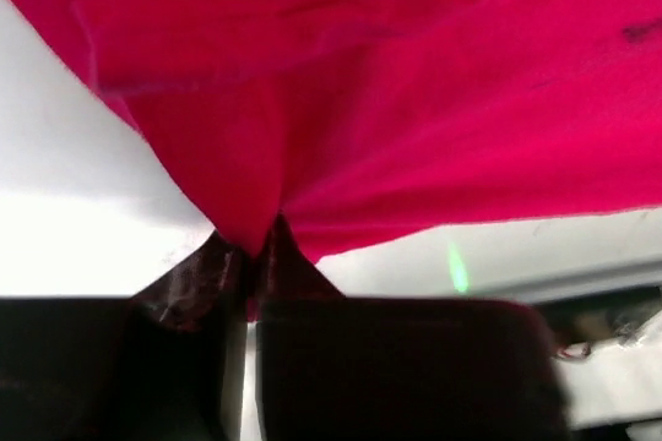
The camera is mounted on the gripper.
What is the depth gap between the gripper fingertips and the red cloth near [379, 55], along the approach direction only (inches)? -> 0.4 inches.
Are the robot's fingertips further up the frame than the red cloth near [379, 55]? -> No.
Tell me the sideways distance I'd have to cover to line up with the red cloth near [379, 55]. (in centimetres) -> 3.0 centimetres right, approximately.
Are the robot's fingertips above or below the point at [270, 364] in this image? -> In the image, the robot's fingertips are above the point at [270, 364].
